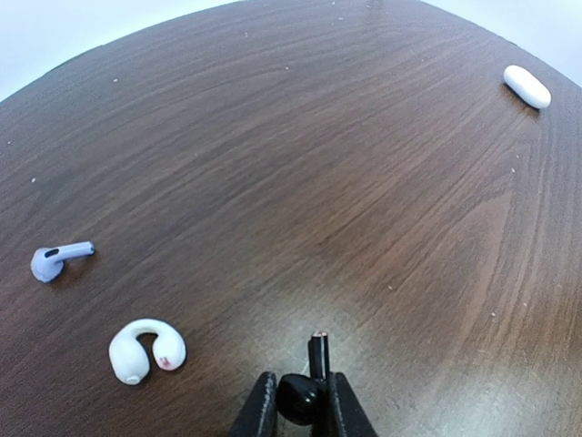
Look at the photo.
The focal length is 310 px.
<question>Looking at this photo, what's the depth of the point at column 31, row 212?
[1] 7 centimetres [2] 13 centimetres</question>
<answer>[2] 13 centimetres</answer>
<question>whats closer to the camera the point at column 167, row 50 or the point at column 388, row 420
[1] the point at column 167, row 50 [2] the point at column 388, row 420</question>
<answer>[2] the point at column 388, row 420</answer>
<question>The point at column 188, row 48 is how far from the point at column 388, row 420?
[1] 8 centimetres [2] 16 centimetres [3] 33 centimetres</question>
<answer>[3] 33 centimetres</answer>
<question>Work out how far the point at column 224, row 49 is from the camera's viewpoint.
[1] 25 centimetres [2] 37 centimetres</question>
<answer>[1] 25 centimetres</answer>
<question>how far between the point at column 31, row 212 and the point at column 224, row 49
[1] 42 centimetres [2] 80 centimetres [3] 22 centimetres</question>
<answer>[3] 22 centimetres</answer>
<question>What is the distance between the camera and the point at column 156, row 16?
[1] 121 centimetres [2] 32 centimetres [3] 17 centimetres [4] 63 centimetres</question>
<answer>[2] 32 centimetres</answer>
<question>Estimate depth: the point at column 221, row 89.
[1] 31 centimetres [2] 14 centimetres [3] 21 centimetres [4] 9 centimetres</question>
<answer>[3] 21 centimetres</answer>
